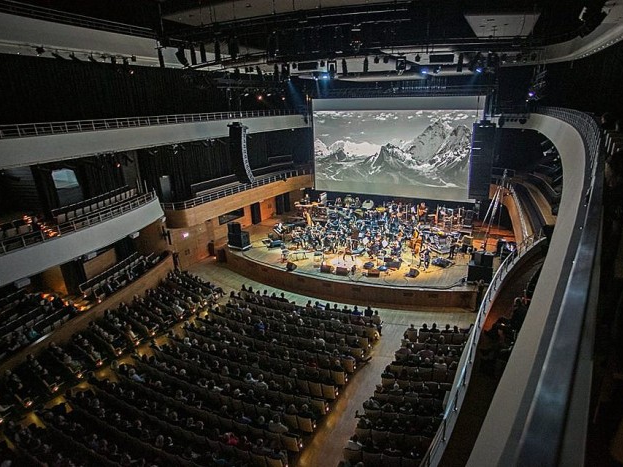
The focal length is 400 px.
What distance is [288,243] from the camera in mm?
22184

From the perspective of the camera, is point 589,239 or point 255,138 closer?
point 589,239

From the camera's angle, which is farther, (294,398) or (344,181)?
(344,181)

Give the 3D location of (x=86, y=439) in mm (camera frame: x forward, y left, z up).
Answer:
(8928, 5057, -4629)

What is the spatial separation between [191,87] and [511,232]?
65.9ft

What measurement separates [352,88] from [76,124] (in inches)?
645

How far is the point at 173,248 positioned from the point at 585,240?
20.1 metres

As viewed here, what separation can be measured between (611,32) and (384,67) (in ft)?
41.1

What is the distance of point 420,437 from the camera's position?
7.93 m

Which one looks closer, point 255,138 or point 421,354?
point 421,354

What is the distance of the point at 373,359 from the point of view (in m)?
12.8

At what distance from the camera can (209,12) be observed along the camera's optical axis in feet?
48.2

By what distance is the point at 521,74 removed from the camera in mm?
22814

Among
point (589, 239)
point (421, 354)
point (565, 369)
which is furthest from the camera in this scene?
point (421, 354)

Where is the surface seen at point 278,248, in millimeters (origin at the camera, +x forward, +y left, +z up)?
(21704, 1812, -821)

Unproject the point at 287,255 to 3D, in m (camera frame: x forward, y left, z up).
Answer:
(20.37, 1.24, -1.13)

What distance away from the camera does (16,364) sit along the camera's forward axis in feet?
39.1

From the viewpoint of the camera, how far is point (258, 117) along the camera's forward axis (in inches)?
955

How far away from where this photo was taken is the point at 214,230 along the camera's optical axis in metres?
23.8

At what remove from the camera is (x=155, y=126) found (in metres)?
17.9

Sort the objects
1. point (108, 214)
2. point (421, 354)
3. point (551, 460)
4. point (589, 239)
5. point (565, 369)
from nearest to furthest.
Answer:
point (551, 460) < point (565, 369) < point (589, 239) < point (421, 354) < point (108, 214)

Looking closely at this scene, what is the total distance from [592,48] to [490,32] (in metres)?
3.75

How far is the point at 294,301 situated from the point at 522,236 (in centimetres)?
950
